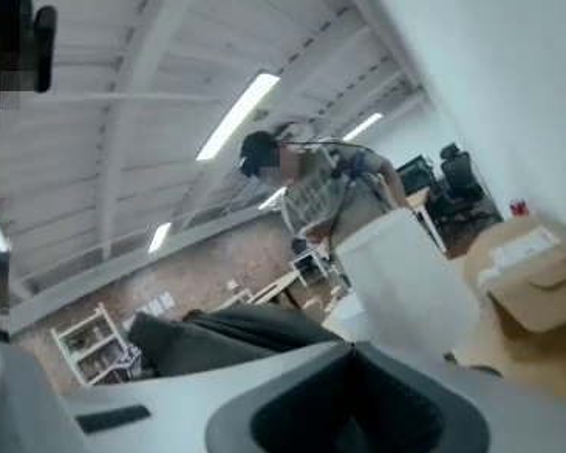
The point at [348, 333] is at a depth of 48.2 centimeters.
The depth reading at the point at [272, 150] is 104.6 centimeters.
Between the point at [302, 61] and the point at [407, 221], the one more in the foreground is the point at [407, 221].
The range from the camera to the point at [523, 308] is 24.8 centimeters.
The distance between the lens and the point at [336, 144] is 106.8 centimeters.
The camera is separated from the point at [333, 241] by 113.2 centimeters.
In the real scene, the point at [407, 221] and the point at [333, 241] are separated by 88.1 centimeters, point to point.
